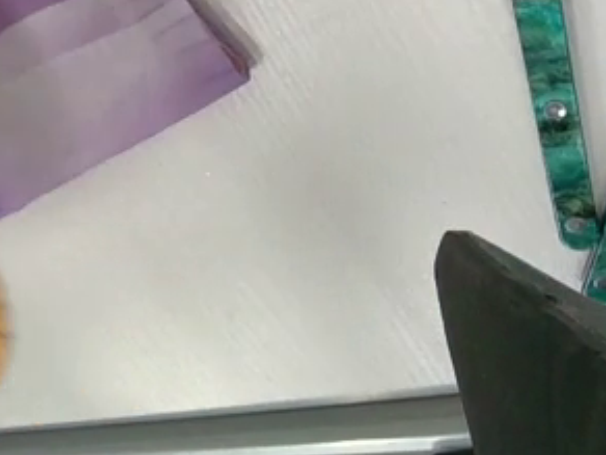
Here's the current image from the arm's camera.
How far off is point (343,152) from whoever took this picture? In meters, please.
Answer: 0.287
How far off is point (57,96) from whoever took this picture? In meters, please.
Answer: 0.306
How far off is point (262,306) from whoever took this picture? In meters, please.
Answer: 0.359
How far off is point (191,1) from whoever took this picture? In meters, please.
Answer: 0.261
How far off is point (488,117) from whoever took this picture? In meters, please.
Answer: 0.261
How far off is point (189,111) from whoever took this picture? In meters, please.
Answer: 0.291
